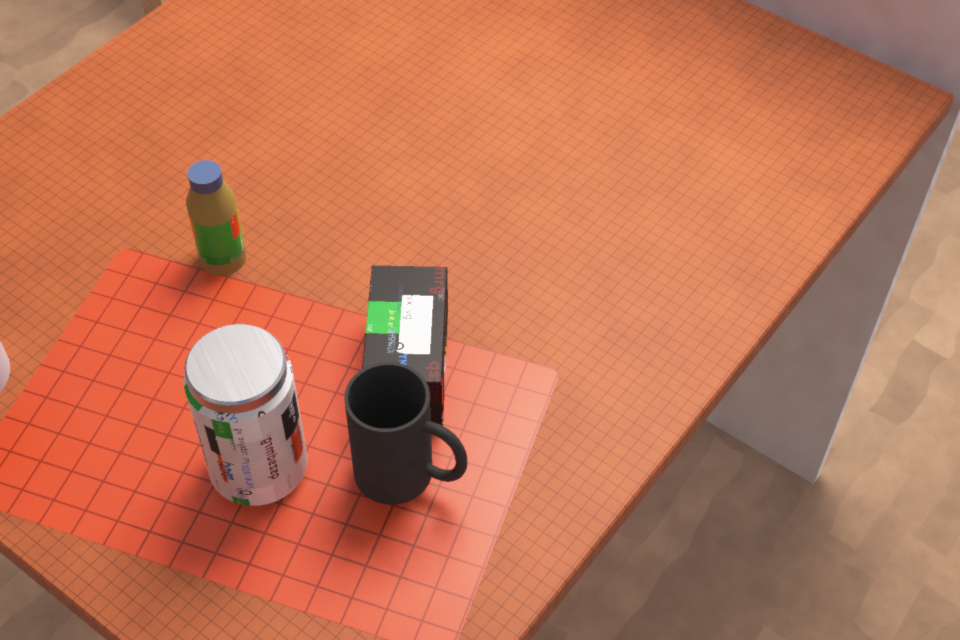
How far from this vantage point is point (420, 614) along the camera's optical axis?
1.06m

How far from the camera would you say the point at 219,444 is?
1.04 metres

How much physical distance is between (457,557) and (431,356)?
0.554 feet

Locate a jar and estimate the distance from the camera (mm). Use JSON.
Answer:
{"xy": [246, 414], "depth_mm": 1013}

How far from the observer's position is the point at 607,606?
1.93 metres

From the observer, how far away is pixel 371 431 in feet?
3.40

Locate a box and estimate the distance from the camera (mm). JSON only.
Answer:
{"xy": [410, 324], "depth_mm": 1147}

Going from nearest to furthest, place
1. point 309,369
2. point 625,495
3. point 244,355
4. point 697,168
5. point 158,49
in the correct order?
point 244,355
point 625,495
point 309,369
point 697,168
point 158,49

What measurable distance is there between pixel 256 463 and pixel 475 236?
359 millimetres

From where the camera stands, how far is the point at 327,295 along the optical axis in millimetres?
1259

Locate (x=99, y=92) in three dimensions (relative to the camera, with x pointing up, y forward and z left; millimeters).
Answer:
(244, 1431, 408)

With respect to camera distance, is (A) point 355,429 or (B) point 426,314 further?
(B) point 426,314

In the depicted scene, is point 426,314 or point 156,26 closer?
point 426,314

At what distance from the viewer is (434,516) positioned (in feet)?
3.65

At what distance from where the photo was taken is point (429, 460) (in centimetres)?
110.8

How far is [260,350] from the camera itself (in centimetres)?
103.0

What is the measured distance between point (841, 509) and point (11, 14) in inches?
74.96

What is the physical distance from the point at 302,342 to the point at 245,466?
0.622 feet

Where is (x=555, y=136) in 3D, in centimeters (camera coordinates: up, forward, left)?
(19.2, 139.4, -7.9)
